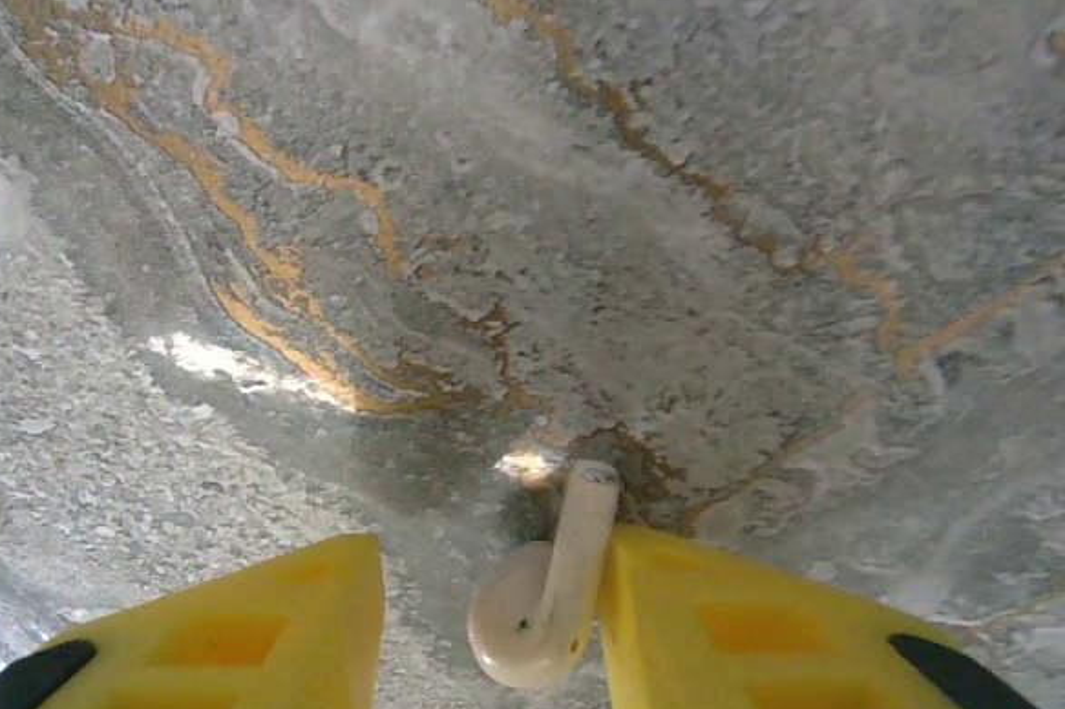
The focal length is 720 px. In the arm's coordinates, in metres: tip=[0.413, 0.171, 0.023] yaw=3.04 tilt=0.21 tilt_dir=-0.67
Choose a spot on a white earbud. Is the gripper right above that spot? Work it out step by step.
White earbud: pixel (548, 592)
Spot straight below the gripper: (494, 551)
Offset right in the picture ≈ 0.007 m
Offset up in the picture ≈ -0.002 m
Picture right, in the arm's axes = (cos(yaw), sin(yaw)) = (cos(3.04), sin(3.04)) = (-0.995, 0.101)
Picture up, in the arm's axes = (-sin(yaw), cos(yaw)) = (-0.101, -0.995)
Move = offset right × picture right + offset up × picture up = 0.007 × (-0.995, 0.101) + (-0.002) × (-0.101, -0.995) = (-0.007, 0.003) m
New position = tip + move = (0.413, 0.171) + (-0.007, 0.003) = (0.406, 0.174) m
Distance to move = √((-0.007)² + 0.003²) = 0.008 m
Lined up (within 0.02 m)? 0.008 < 0.02, so yes
